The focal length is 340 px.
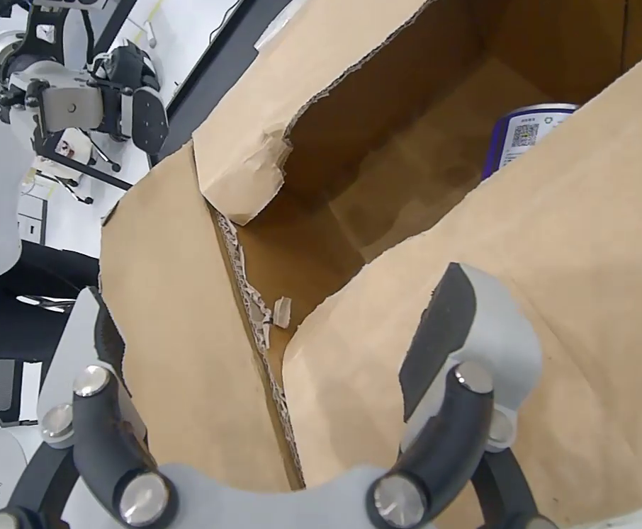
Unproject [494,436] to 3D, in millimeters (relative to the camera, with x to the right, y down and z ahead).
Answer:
(38, 38, 79)

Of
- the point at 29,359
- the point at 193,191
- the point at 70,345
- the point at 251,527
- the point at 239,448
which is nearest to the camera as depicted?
the point at 251,527

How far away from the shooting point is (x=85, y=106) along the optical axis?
29.8cm

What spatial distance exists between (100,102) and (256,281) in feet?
0.824

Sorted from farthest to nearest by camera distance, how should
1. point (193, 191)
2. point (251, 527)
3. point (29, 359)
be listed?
point (29, 359) → point (193, 191) → point (251, 527)

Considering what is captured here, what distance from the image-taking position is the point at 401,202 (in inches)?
12.82

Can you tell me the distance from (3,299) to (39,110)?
2.313 ft

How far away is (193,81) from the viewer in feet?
3.105

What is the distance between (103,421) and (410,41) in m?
0.314

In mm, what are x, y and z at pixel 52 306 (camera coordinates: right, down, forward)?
(-697, 117, 825)

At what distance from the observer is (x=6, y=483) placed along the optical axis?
1.104ft

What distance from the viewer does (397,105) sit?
320 mm

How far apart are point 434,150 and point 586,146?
20.5 cm

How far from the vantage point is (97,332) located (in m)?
0.086

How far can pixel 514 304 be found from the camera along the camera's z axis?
0.286 feet

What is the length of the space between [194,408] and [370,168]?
26.6 centimetres

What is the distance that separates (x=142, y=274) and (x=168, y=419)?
0.358ft

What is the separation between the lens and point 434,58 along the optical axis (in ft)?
0.963

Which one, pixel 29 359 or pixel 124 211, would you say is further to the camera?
pixel 29 359

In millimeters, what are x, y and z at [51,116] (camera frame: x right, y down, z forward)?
(-245, -132, 280)

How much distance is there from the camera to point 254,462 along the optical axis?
16.8 centimetres

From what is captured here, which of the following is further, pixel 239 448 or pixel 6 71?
pixel 6 71

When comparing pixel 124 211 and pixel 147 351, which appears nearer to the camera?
pixel 147 351
